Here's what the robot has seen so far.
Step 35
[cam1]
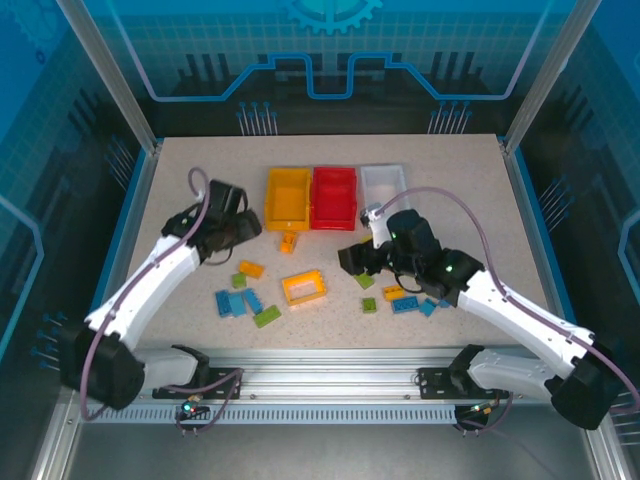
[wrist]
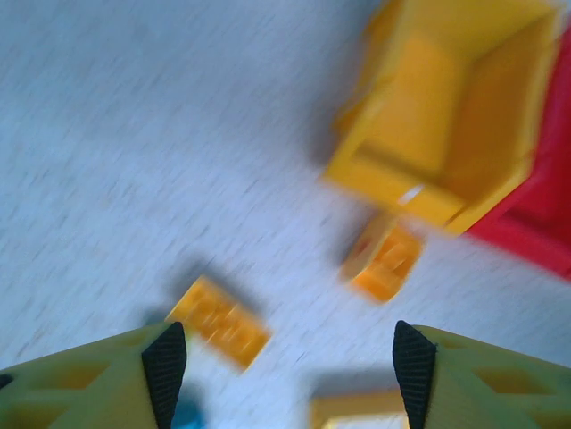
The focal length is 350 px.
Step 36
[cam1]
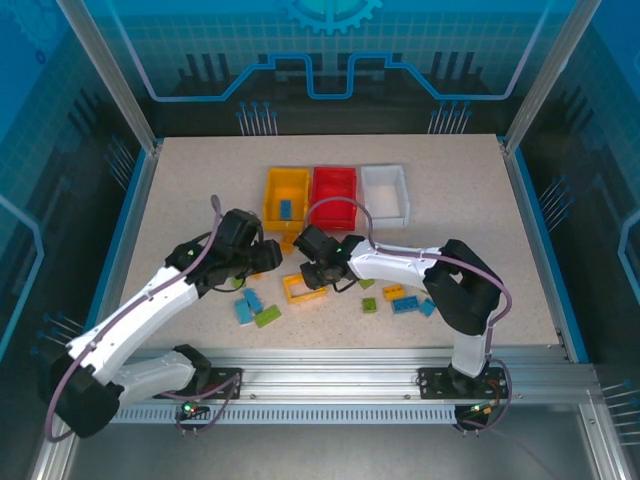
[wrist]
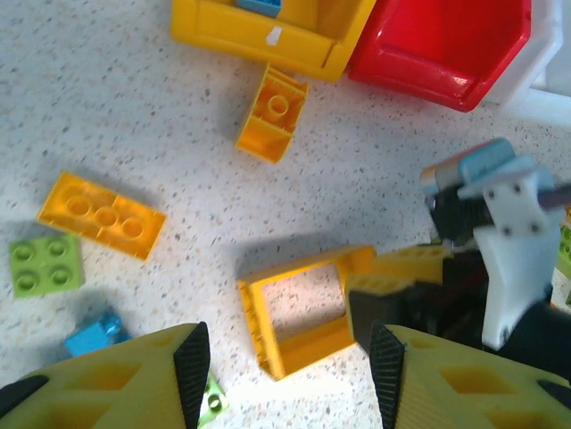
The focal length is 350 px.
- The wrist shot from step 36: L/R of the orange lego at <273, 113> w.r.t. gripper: Left
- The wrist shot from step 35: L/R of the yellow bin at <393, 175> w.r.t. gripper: Right
